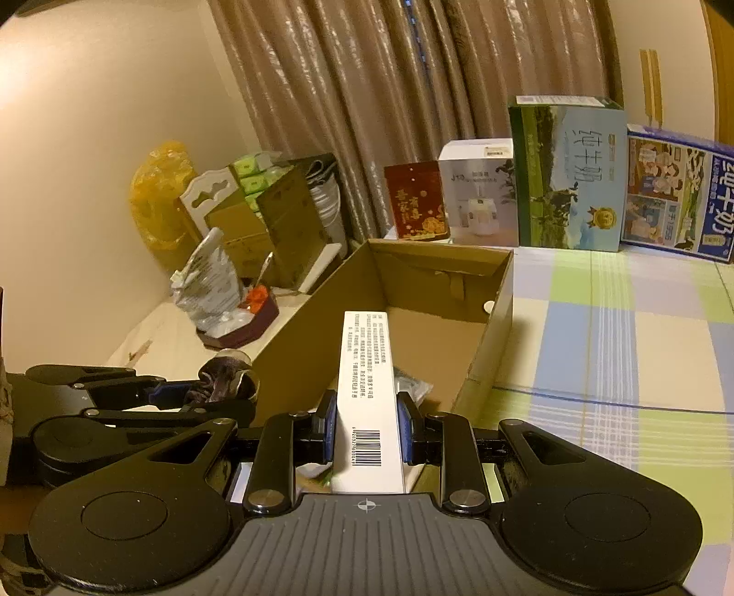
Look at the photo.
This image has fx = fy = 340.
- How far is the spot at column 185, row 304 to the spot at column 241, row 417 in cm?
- 102.0cm
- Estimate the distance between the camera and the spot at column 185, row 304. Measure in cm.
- 106.0cm
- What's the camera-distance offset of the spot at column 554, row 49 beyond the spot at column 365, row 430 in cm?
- 78.5cm
